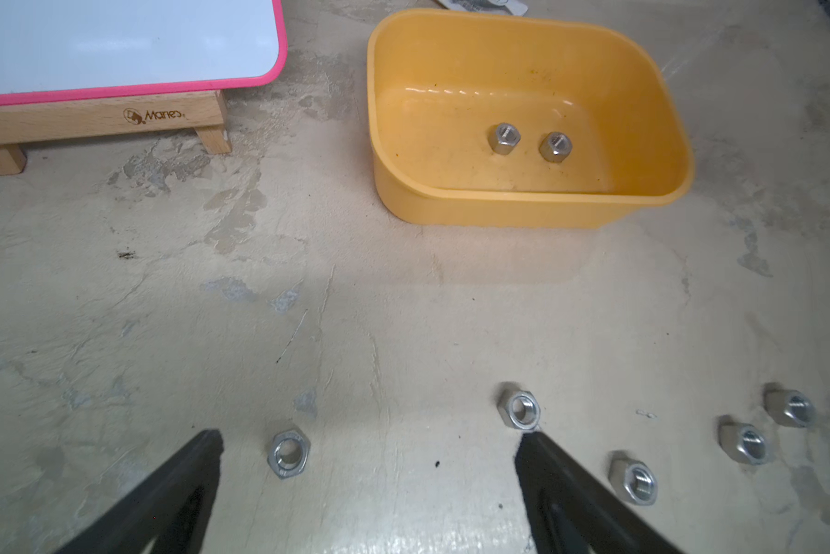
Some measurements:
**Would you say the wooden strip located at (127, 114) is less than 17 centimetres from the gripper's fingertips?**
no

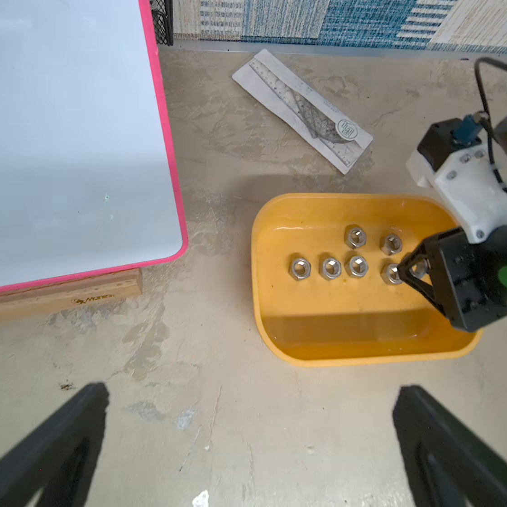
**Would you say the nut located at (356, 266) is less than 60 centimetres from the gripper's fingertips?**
yes

